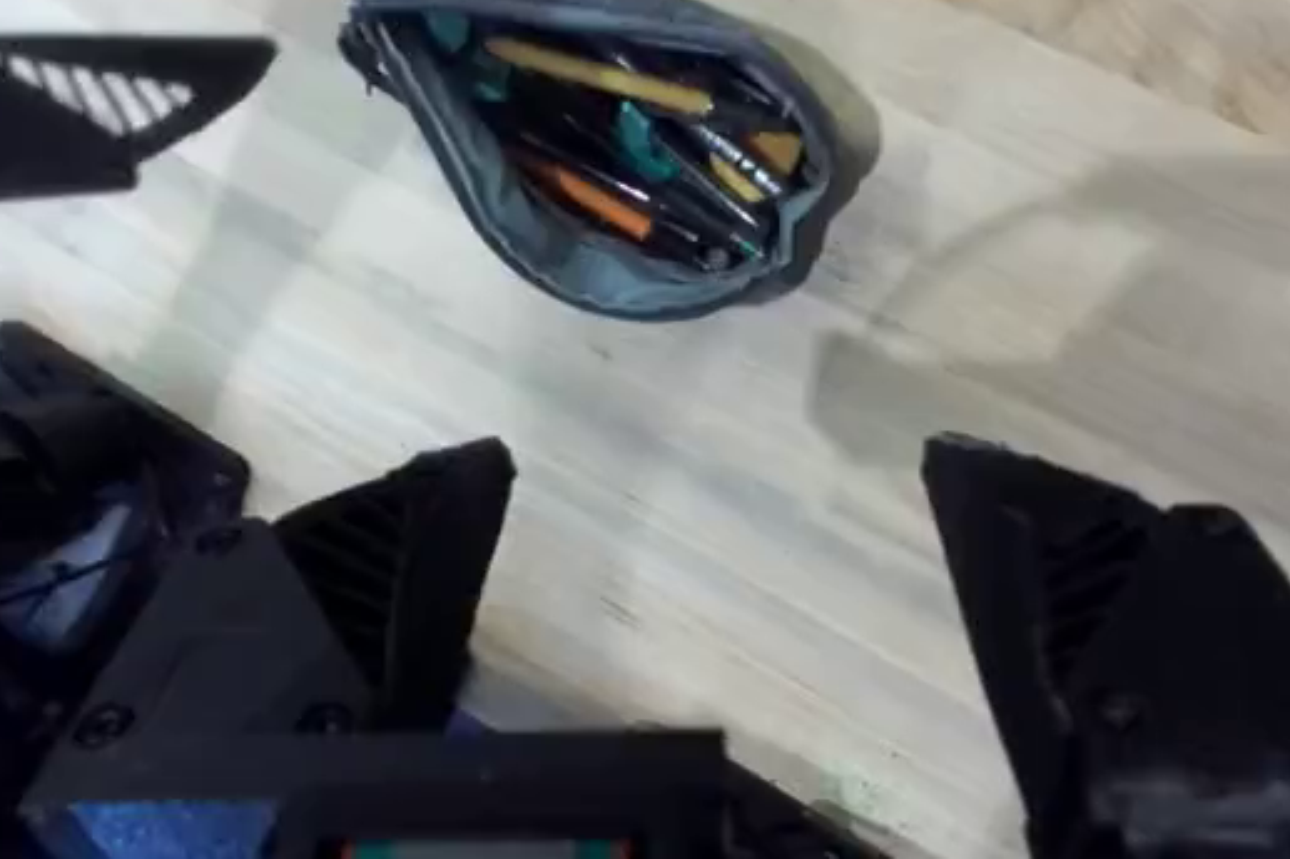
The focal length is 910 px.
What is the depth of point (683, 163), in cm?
39.5
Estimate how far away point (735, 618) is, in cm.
47.2
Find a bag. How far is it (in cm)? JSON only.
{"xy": [546, 212], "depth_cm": 39.5}
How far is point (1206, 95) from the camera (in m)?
0.36
